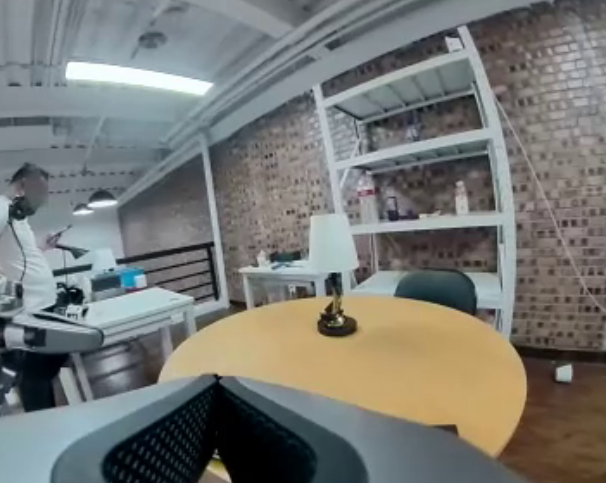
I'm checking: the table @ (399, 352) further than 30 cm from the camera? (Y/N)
Y
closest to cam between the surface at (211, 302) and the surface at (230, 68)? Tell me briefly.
The surface at (230, 68).
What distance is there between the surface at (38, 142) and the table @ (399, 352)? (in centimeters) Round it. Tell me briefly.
Around 430 cm, point to point.
